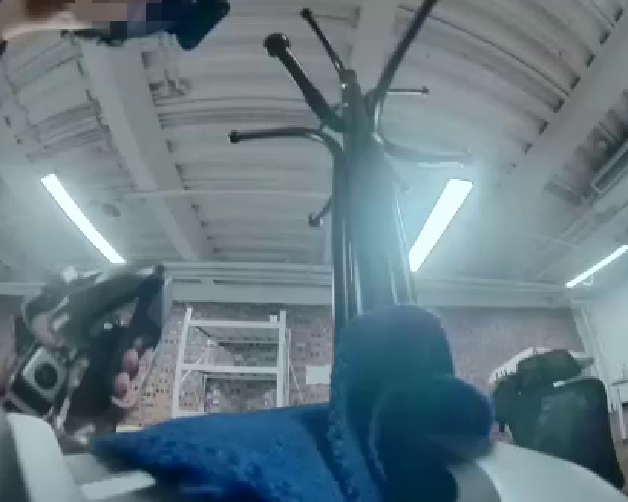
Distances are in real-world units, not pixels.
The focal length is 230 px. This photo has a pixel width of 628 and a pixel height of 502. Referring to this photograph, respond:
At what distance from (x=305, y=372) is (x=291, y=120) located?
252.4cm

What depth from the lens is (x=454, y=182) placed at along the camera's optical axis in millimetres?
1384

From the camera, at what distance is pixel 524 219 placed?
7.288ft

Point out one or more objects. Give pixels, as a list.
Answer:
- blue cloth (330, 476)

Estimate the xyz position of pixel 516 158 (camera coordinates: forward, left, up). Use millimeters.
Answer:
(1669, -1849, 998)

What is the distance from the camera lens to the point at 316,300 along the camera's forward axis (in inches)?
118.71

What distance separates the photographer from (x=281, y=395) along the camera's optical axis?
1759 mm

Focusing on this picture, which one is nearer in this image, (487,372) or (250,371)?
(250,371)

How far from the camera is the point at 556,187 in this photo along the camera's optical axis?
174.0 cm

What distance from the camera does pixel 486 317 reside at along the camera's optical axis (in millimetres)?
2862

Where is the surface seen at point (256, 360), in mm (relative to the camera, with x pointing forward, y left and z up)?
(2553, 719, -1254)

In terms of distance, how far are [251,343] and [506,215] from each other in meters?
3.22

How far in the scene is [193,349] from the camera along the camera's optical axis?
2559 mm

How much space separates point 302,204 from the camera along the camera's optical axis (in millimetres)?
2500

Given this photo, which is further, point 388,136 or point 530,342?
point 530,342

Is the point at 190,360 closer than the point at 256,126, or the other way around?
the point at 256,126

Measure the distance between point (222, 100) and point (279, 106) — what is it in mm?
436

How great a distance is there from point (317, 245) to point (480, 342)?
2741mm
